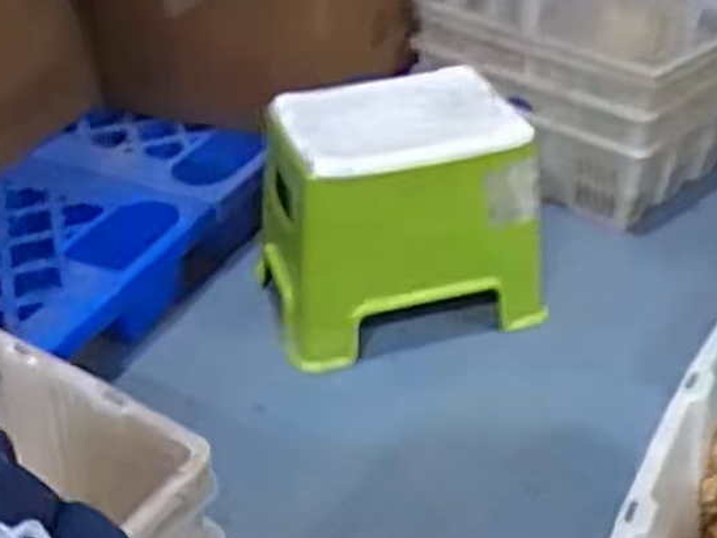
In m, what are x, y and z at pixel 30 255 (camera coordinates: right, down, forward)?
(-0.423, -0.017, 1.294)

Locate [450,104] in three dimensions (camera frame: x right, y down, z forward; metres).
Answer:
(0.111, -0.198, 1.226)

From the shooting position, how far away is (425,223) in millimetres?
1224

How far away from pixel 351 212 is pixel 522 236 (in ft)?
0.76

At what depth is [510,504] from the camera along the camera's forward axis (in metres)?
1.16

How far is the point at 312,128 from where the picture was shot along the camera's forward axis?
1.20 metres

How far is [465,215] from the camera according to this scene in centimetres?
122.7

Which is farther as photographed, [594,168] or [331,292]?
[594,168]

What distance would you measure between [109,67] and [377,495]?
0.81 metres

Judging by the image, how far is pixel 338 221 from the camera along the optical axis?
3.973ft

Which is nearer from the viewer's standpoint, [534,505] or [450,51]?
[534,505]

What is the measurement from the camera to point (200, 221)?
1.34 m

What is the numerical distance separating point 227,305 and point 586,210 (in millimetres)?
548

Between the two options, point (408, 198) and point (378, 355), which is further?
point (378, 355)

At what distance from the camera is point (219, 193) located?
1436 millimetres

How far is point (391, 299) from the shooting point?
1.26 metres

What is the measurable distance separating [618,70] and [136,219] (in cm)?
68.1

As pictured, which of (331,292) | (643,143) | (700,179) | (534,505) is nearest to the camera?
(534,505)

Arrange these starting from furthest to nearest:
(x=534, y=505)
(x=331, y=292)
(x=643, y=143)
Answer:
(x=643, y=143)
(x=331, y=292)
(x=534, y=505)

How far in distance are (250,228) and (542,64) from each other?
1.528 feet

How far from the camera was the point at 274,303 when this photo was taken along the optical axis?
1360 millimetres

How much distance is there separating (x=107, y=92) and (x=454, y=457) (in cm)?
80.7

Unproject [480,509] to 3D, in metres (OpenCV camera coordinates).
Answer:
(0.137, 0.269, 1.144)
